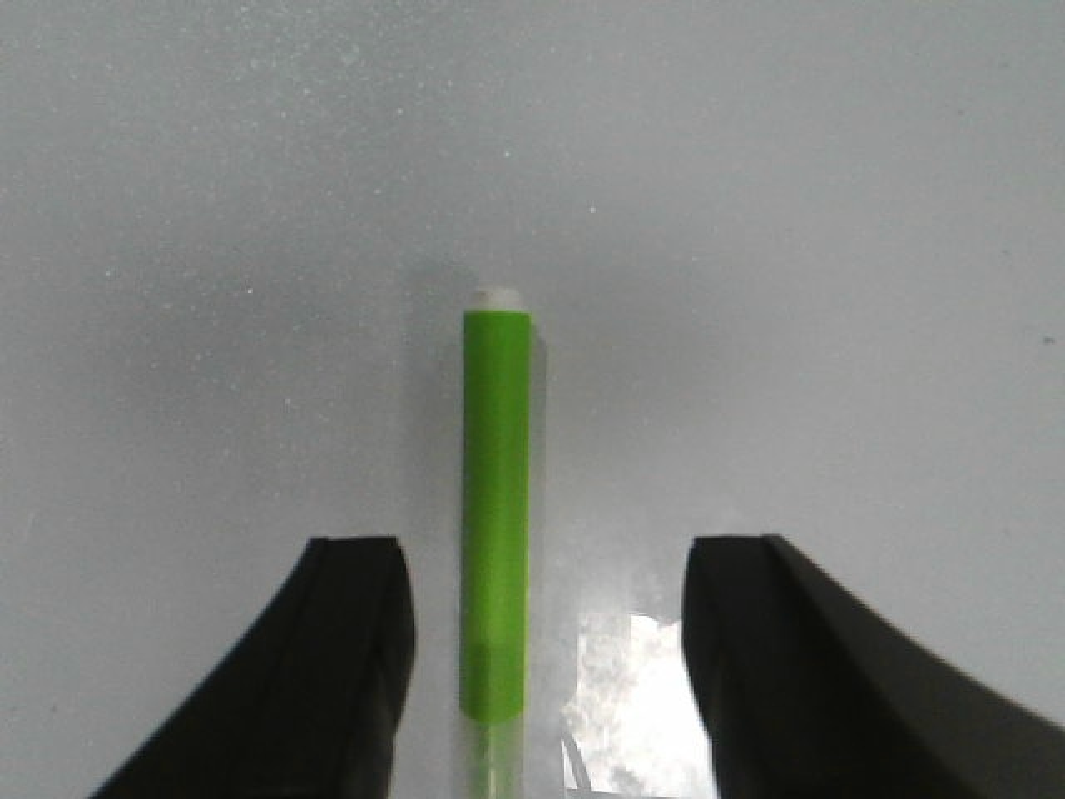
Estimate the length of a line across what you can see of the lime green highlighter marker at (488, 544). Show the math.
Physical span ≈ 1.5 cm
Opposite edges: (462, 544), (529, 545)
Span in the image = √((529 - 462)² + (545 - 544)²) = 67 px
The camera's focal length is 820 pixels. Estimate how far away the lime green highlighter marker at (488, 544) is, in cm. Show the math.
Depth = focal length × physical span / span in the image = 820 × 1.5 / 67 = 18.4 cm
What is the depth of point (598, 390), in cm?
20.2
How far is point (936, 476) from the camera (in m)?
0.202
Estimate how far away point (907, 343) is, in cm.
20.2
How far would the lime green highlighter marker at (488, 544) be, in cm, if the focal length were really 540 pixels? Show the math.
Depth = focal length × physical span / span in the image = 540 × 1.5 / 67 = 12.1 cm
